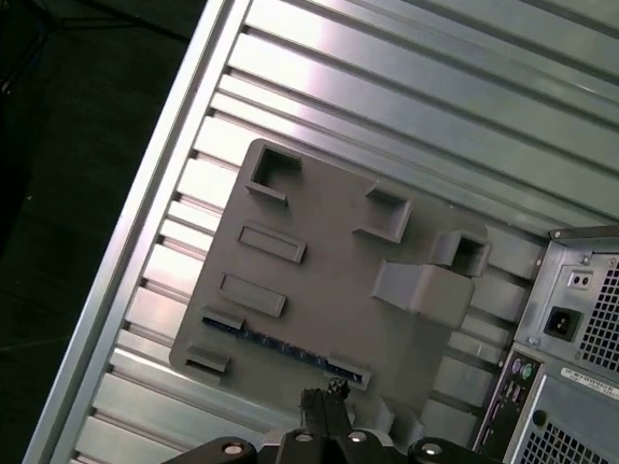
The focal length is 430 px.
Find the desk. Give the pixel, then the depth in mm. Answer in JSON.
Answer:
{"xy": [404, 51], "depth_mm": 382}

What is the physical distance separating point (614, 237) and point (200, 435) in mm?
352

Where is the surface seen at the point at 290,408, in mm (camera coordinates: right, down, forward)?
(-16, 148, 354)

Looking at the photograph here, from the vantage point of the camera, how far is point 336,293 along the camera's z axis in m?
0.361

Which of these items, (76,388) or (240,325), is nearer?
(240,325)

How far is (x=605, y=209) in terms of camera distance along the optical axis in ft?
1.256

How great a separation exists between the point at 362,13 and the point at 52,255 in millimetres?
1098

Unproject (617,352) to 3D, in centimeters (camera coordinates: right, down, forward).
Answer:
(19.6, 7.7, 27.5)

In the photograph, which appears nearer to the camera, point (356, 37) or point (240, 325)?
point (240, 325)

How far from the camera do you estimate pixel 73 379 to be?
1.164 feet

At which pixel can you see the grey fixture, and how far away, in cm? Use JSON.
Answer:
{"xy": [318, 247], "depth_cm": 36.2}

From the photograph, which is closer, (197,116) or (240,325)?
(240,325)

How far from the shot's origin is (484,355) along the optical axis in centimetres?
37.2

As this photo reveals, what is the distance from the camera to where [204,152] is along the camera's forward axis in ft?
1.216

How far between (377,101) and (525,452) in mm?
295

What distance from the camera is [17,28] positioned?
3.681 ft

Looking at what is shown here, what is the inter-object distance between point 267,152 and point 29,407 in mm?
1201

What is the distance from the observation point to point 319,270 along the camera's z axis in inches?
14.23

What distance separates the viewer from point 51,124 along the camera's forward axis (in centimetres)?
115.8
